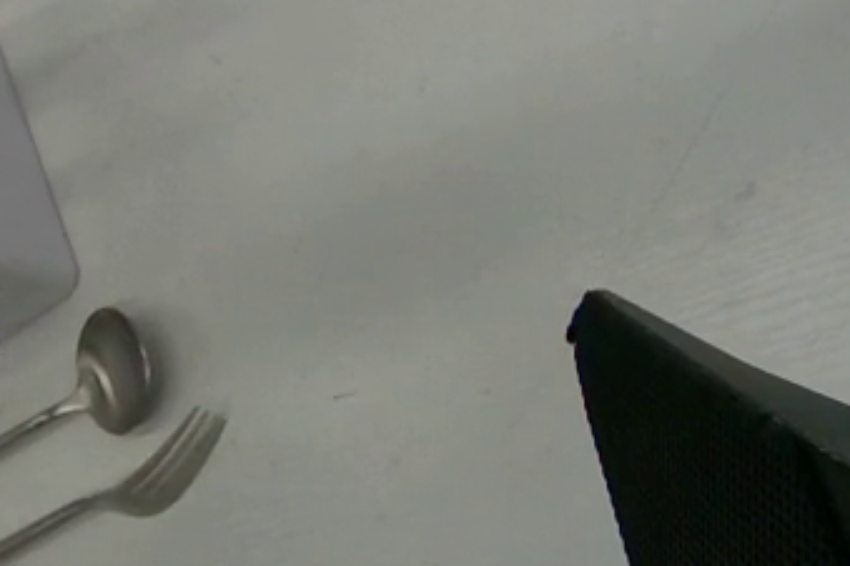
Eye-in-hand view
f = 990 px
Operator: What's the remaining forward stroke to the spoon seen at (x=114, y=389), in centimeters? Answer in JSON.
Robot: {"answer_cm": 9.6}
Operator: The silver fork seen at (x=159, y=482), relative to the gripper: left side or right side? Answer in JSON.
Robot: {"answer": "left"}
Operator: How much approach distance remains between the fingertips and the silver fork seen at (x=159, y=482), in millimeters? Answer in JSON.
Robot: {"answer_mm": 71}
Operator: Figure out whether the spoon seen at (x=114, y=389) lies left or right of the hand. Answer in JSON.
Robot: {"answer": "left"}
